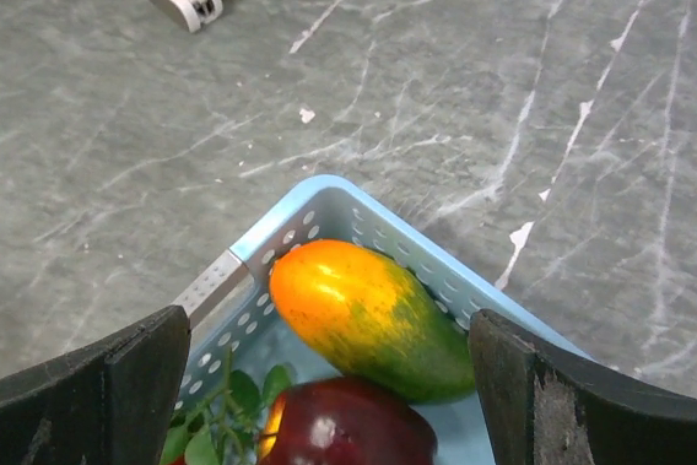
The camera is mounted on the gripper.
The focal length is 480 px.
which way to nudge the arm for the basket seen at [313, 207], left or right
Left.

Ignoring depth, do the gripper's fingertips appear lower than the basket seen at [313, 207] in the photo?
Yes.

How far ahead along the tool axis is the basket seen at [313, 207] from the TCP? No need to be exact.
Approximately 10 centimeters.

